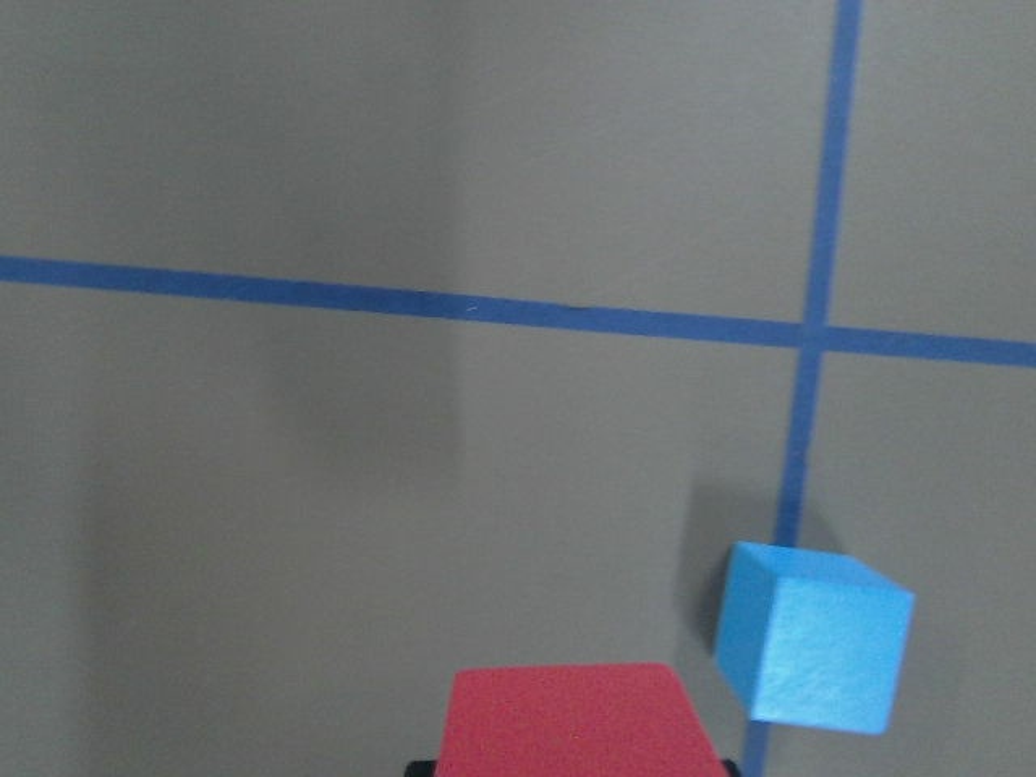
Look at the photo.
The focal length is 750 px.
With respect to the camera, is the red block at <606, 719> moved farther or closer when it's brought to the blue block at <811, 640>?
farther
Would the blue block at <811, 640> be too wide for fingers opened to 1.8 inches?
yep
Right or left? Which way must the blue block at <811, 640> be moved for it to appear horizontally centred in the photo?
left
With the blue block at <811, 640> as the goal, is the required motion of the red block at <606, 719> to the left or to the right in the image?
right
